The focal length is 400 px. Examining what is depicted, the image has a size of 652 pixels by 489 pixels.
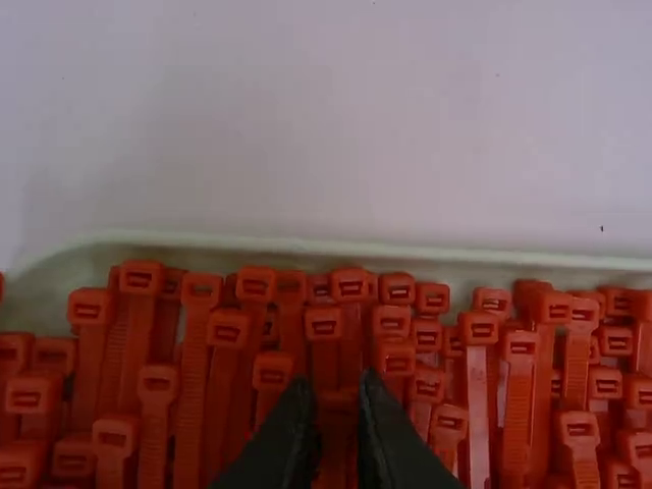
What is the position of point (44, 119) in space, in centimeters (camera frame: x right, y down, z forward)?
(-8.0, -3.5, 10.8)

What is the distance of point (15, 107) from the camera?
10.7 cm

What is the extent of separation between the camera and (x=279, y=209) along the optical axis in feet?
0.368

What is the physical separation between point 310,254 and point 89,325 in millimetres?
55

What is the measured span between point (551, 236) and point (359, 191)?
2.36 inches

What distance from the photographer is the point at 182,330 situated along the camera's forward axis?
10.1 centimetres

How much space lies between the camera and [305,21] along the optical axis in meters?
0.119

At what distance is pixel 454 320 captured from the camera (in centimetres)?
10.9

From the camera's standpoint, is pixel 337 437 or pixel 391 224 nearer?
pixel 337 437

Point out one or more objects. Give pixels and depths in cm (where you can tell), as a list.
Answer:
- ties (326, 326)
- tray (306, 247): 10.2 cm

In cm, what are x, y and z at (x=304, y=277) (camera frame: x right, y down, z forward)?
(-0.8, 0.7, 10.1)

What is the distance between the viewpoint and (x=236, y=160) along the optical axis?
0.113 metres

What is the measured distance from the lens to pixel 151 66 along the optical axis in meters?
0.113

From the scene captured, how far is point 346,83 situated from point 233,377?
8.8cm

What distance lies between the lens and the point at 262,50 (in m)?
0.117

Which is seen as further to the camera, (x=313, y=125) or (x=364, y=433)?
(x=313, y=125)

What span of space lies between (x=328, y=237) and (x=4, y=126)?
0.093m
